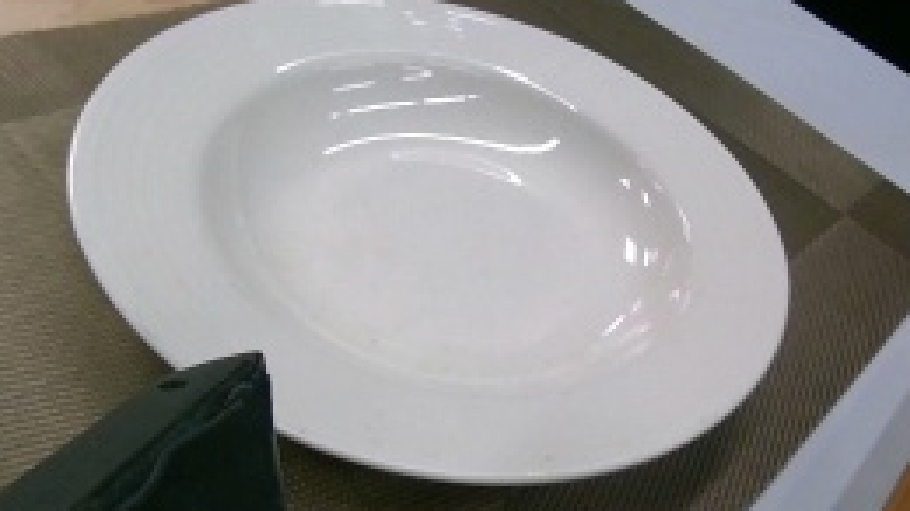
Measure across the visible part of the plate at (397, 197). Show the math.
Actual size: about 20.3 cm
Opposite edges: (78, 122), (772, 353)
Size in the image = sqrt((772 - 78)^2 + (353 - 122)^2) = 731 px
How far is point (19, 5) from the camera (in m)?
0.315
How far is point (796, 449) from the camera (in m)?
0.253
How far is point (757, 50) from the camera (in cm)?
44.1
